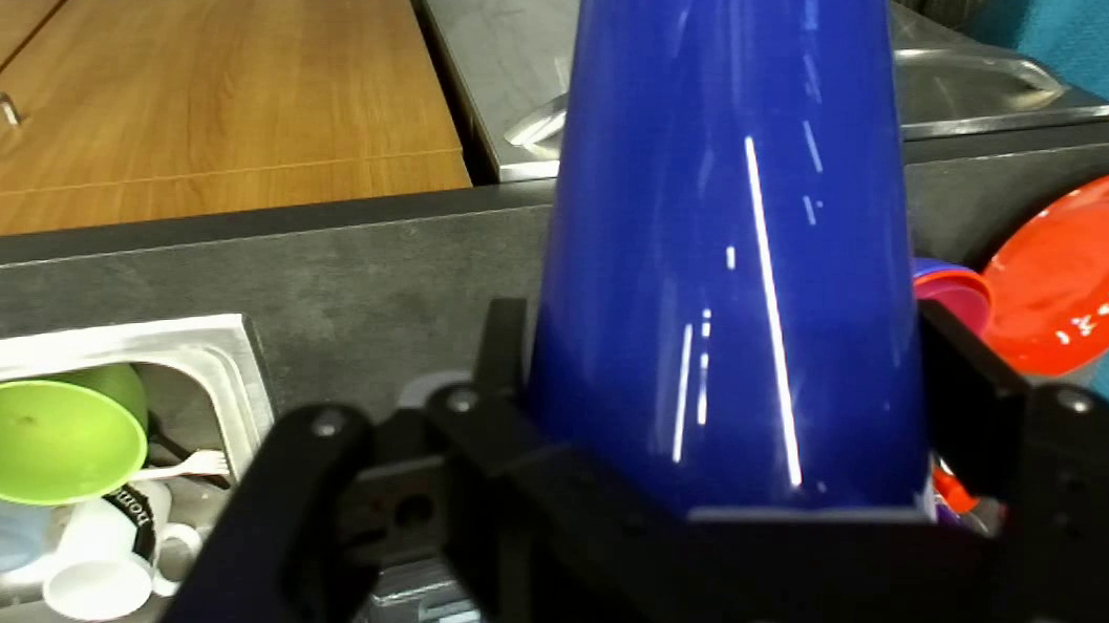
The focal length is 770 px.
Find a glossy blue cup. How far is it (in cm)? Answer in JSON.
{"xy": [726, 368], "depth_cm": 12.1}
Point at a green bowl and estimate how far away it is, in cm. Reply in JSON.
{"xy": [41, 439], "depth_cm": 64.0}
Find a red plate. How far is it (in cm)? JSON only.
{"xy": [1081, 274], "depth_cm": 72.7}
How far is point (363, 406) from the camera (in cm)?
62.4
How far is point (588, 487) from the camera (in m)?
0.091
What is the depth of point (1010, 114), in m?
0.656
